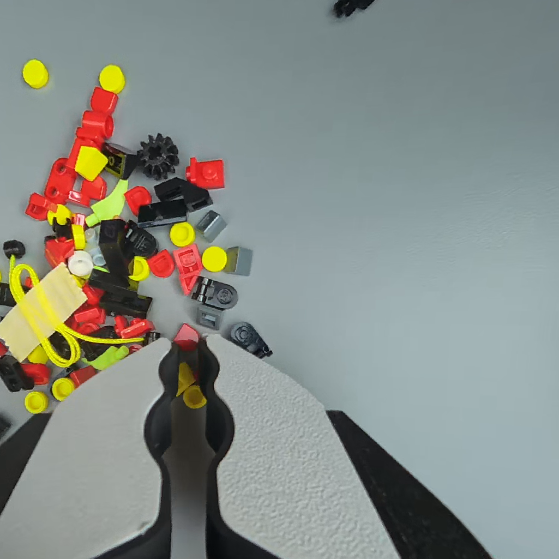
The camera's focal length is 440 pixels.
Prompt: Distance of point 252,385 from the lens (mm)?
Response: 100

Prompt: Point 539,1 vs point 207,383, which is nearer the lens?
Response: point 207,383

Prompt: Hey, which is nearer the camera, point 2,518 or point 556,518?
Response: point 2,518

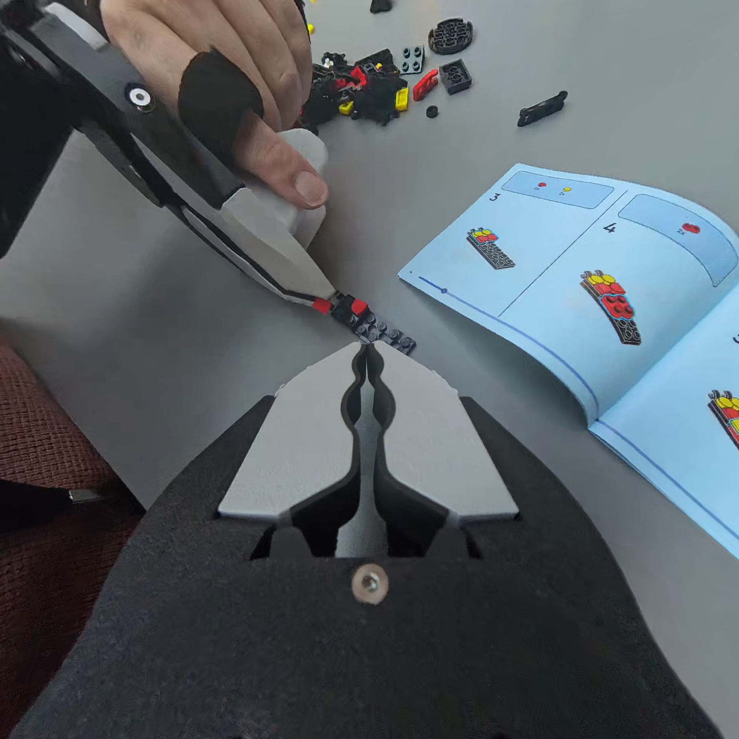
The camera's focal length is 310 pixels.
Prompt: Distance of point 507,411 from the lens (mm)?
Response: 148

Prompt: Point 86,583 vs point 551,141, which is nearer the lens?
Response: point 86,583

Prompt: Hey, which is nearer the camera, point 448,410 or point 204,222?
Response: point 448,410

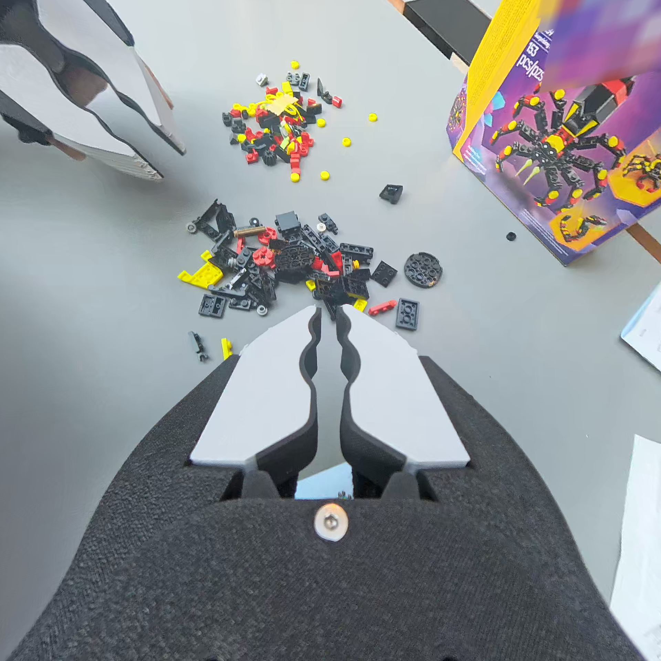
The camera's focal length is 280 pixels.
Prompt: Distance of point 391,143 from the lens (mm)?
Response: 284

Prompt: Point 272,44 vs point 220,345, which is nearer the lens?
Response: point 220,345

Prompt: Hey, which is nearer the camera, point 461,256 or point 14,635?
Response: point 14,635

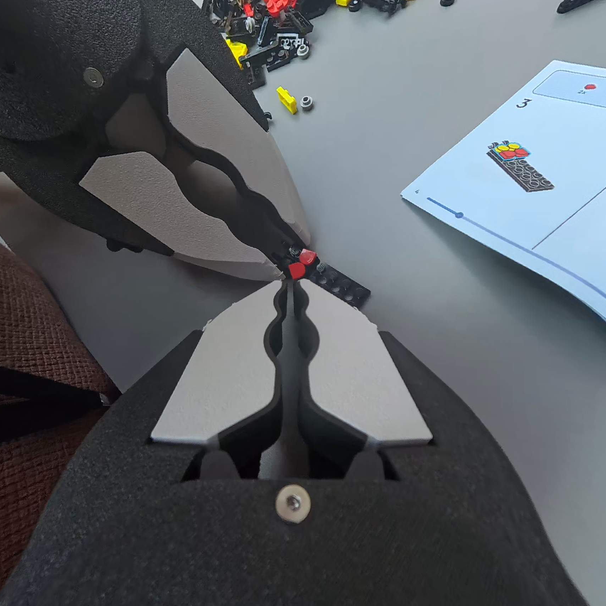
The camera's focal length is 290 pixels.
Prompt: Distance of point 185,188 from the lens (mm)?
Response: 190

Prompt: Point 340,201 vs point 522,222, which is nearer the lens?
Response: point 522,222

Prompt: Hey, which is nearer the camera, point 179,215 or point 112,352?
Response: point 179,215

